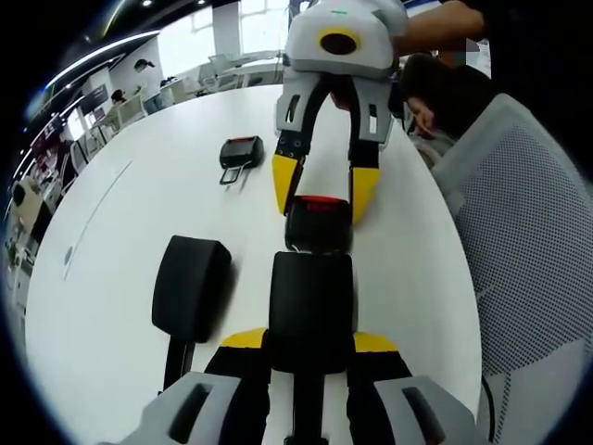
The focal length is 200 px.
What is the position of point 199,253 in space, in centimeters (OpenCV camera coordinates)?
(-7.4, 1.4, 12.6)

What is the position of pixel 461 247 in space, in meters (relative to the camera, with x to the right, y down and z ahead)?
(0.176, 0.015, 0.166)

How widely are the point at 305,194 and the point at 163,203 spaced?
0.173 metres

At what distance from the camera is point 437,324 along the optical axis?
12.6 cm

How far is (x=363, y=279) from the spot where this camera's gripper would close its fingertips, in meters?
0.061

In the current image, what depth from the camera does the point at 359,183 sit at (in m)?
0.154

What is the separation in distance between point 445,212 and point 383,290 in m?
0.137

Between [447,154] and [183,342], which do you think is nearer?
[183,342]

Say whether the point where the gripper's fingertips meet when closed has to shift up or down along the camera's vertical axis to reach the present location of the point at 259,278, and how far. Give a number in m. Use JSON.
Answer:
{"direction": "up", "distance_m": 0.024}

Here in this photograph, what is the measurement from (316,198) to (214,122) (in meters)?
0.309

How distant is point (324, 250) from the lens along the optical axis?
0.154m

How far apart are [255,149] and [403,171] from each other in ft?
0.632

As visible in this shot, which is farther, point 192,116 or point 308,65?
point 192,116

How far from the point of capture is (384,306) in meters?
0.138

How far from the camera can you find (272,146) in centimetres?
25.0

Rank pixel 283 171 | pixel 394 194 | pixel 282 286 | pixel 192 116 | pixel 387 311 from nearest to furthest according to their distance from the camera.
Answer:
pixel 282 286 → pixel 387 311 → pixel 283 171 → pixel 394 194 → pixel 192 116

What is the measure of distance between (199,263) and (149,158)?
11.62 inches

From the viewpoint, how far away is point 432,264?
157 millimetres

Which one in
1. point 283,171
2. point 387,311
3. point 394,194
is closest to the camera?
point 387,311

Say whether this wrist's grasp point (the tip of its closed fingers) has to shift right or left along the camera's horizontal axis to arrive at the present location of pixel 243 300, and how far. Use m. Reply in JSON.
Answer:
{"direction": "left", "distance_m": 0.050}

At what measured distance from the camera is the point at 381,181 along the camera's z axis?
214 mm

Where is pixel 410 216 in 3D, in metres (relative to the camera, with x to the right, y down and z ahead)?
(0.113, -0.019, 0.187)

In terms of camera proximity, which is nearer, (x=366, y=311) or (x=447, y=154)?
(x=366, y=311)

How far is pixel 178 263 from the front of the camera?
121 millimetres

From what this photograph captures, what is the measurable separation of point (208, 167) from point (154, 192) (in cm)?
8.5

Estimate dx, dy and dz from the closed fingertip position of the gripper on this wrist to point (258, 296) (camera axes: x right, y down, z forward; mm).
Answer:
(-38, -11, 26)

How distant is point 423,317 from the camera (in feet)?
0.429
